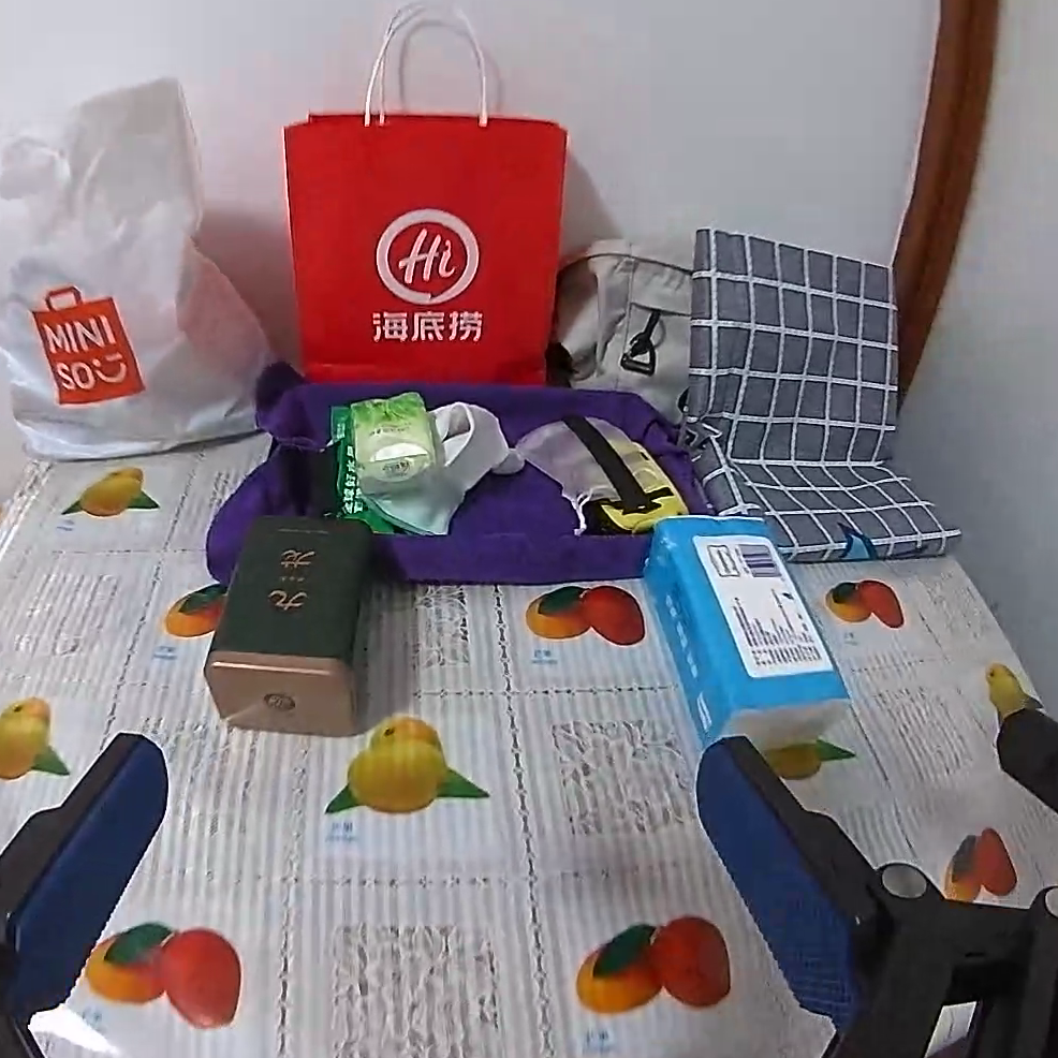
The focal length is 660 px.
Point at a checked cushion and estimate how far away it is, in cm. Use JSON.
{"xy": [797, 390], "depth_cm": 54.0}
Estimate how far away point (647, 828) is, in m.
0.326
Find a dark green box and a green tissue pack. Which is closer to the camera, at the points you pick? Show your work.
Dark green box: pixel (289, 625), depth ≈ 34.8 cm
Green tissue pack: pixel (391, 451), depth ≈ 45.2 cm
Depths: 34.8 < 45.2
Closer: dark green box
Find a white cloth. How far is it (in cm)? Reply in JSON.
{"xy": [474, 444], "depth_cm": 49.7}
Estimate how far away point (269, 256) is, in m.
0.608
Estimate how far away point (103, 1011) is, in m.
0.238
